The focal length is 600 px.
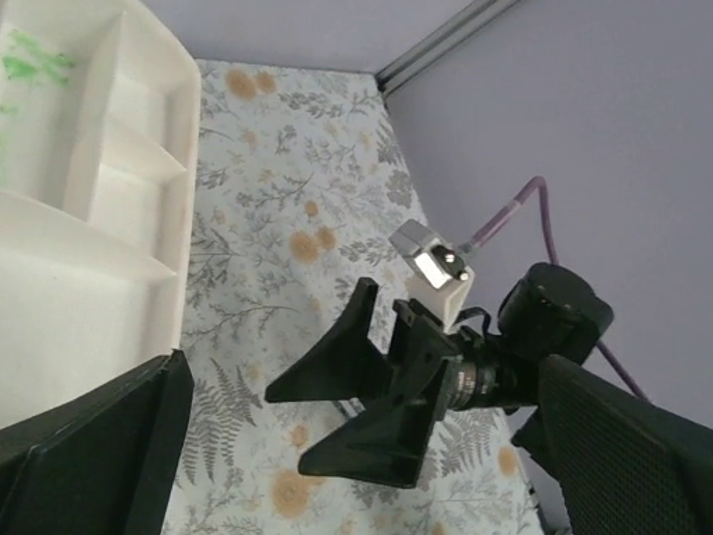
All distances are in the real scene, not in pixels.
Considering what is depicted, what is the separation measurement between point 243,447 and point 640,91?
0.605 meters

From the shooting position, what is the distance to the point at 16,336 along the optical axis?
0.268m

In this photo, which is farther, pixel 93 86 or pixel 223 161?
pixel 223 161

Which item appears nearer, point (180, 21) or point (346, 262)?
point (180, 21)

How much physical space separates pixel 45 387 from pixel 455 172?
0.719 m

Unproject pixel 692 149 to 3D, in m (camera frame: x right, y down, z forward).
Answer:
(0.390, -0.137, 0.690)

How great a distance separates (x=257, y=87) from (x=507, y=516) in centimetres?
63.2

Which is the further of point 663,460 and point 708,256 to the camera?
point 708,256

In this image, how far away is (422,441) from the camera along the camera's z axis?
1.270 feet

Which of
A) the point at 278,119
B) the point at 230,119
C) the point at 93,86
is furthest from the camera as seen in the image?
the point at 278,119

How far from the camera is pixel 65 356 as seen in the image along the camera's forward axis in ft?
0.917

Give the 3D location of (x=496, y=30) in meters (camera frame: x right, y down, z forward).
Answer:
(0.189, -0.320, 0.815)

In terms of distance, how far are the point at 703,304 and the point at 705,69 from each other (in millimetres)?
272

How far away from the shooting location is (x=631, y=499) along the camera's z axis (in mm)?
93

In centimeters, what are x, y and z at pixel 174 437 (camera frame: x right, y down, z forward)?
(-4.1, 3.8, 13.5)

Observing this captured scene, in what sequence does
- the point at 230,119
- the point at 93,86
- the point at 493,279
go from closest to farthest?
the point at 93,86
the point at 230,119
the point at 493,279

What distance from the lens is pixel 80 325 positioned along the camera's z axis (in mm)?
289

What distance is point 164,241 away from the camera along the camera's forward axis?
32.5cm

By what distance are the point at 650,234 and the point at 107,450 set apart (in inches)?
29.86

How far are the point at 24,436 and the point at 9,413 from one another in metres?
0.194

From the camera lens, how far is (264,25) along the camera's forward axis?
0.676 m

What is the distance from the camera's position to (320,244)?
70.6 centimetres

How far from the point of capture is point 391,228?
2.656 ft
